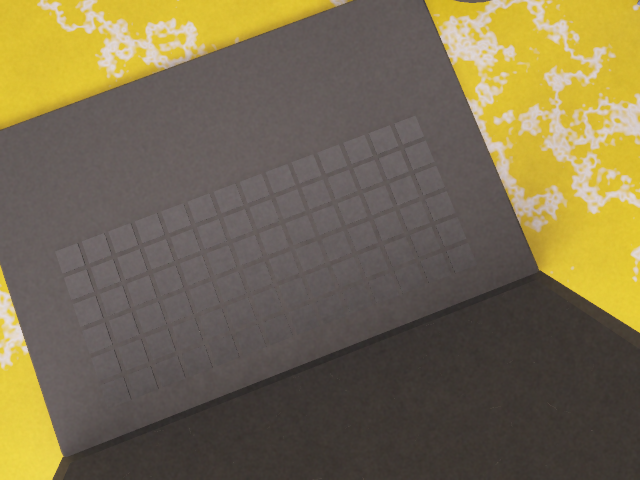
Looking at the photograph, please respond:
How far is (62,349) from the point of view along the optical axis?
357mm

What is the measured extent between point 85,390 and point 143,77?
217 millimetres

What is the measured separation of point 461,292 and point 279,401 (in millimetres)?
140

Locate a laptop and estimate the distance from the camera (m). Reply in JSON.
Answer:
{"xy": [301, 275], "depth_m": 0.363}

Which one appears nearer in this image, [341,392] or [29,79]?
[341,392]

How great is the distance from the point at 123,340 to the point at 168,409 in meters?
0.055

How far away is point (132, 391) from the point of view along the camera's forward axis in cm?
35.5

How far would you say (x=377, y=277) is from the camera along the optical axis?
36.2 centimetres

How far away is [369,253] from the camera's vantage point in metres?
0.363

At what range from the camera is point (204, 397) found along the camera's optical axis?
1.163ft

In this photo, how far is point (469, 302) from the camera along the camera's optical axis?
357mm

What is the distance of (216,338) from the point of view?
0.358 m

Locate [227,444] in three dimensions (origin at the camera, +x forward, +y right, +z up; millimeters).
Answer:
(304, -52, -116)

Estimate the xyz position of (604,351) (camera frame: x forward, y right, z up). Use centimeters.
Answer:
(26.9, 14.3, -5.6)

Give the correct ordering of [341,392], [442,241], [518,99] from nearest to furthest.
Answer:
[341,392] < [442,241] < [518,99]

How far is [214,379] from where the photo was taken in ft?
1.167

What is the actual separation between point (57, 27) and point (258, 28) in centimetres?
14.7

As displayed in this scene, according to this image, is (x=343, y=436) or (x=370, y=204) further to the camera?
(x=370, y=204)
